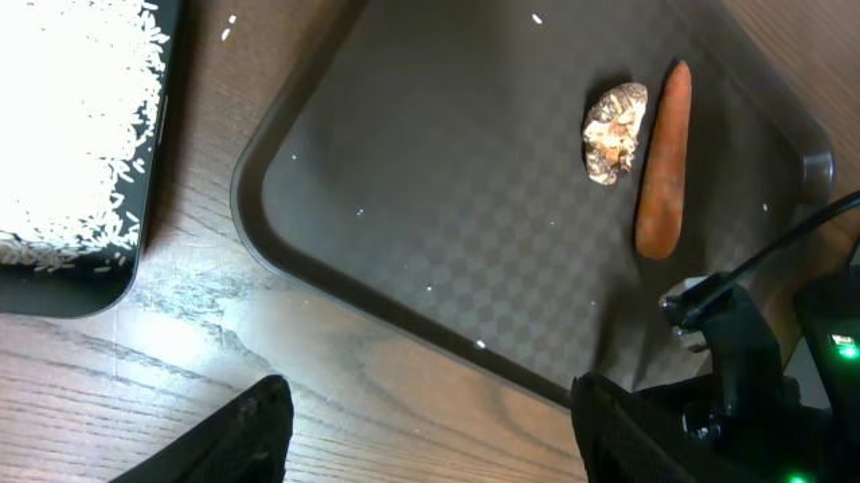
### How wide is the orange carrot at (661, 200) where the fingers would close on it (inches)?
Approx. 1.1 inches

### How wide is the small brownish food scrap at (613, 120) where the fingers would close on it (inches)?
Approx. 1.4 inches

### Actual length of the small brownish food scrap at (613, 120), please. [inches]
Approx. 2.5 inches

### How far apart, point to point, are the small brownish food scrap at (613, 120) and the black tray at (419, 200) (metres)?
Approx. 0.136 metres

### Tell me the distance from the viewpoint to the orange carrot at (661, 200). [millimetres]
Approx. 316 millimetres

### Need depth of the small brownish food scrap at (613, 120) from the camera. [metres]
Approx. 0.281 metres

